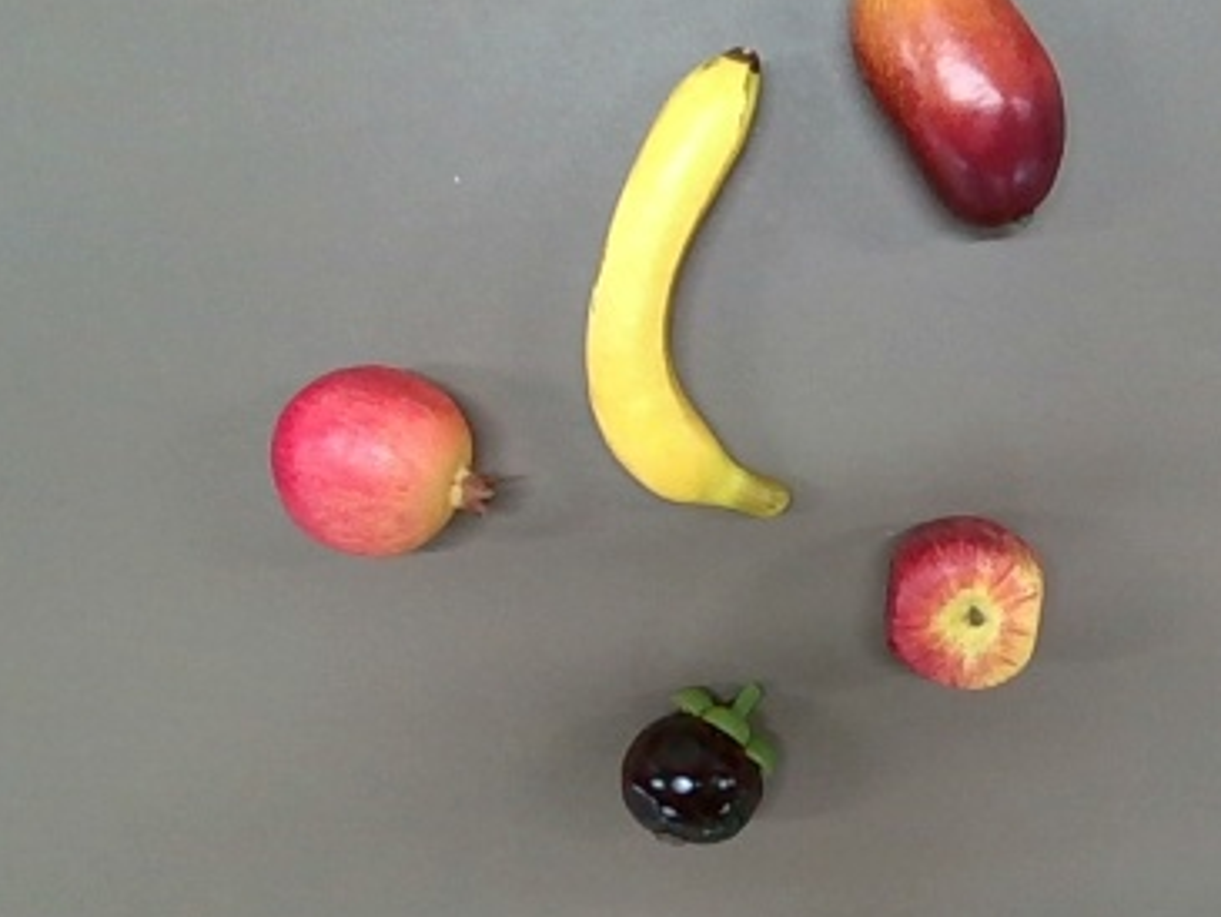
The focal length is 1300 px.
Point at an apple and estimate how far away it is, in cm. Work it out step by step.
Pixel: (965, 577)
Edges: (956, 687), (971, 517)
Size in the image = √((971 − 956)² + (687 − 517)²) = 171 px
True size ≈ 6.9 cm
Distance from the camera = focal length × true size ÷ size in the image = 1300 × 6.9 ÷ 171 = 52.5 cm
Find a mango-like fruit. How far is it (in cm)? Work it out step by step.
Pixel: (951, 58)
Edges: (887, 117), (1028, 28)
Size in the image = √((1028 − 887)² + (117 − 28)²) = 167 px
True size ≈ 6.2 cm
Distance from the camera = focal length × true size ÷ size in the image = 1300 × 6.2 ÷ 167 = 48.3 cm
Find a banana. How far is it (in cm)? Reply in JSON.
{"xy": [653, 426], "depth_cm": 52.8}
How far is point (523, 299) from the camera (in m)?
0.550
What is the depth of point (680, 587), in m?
0.579
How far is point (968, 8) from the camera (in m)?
0.478
